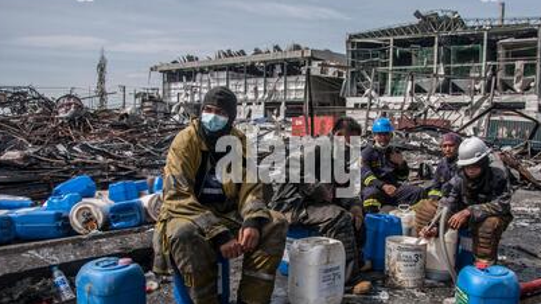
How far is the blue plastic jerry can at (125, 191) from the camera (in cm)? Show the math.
Opposite edges: (107, 191), (138, 191)
Physical size ≈ 38.7 cm
Size in pixels = 138 - 107 = 31 px
Focal length ≈ 450 px
Depth = focal length * physical size / size in pixels = 450 * 38.7 / 31 = 561.8 cm
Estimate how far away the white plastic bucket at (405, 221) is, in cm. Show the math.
Opposite edges: (404, 204), (404, 235)
Physical size ≈ 32.3 cm
Size in pixels = 235 - 204 = 31 px
Depth = focal length * physical size / size in pixels = 450 * 32.3 / 31 = 468.9 cm
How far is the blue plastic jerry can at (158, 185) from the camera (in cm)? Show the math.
Opposite edges: (158, 175), (157, 193)
Physical size ≈ 24.0 cm
Size in pixels = sqrt((158 - 157)^2 + (193 - 175)^2) = 18 px
Depth = focal length * physical size / size in pixels = 450 * 24.0 / 18 = 600.0 cm
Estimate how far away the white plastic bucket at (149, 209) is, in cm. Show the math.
Opposite edges: (152, 193), (152, 221)
Physical size ≈ 34.4 cm
Size in pixels = 221 - 193 = 28 px
Depth = focal length * physical size / size in pixels = 450 * 34.4 / 28 = 552.9 cm
